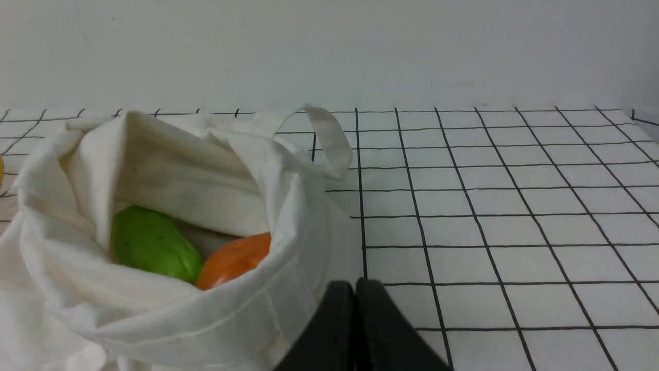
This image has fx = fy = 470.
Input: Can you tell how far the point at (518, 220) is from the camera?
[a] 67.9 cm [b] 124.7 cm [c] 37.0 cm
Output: [c] 37.0 cm
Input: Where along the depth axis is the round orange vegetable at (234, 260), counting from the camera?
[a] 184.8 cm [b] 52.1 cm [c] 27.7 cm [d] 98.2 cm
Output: [c] 27.7 cm
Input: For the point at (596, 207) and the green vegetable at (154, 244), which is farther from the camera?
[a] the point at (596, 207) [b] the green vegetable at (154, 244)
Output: [a] the point at (596, 207)
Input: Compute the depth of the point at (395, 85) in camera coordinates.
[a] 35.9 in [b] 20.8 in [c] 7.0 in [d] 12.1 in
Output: [b] 20.8 in
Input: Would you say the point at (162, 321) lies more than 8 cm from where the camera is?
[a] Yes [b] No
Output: [a] Yes
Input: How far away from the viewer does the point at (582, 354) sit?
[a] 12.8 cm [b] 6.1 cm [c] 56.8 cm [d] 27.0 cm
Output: [d] 27.0 cm
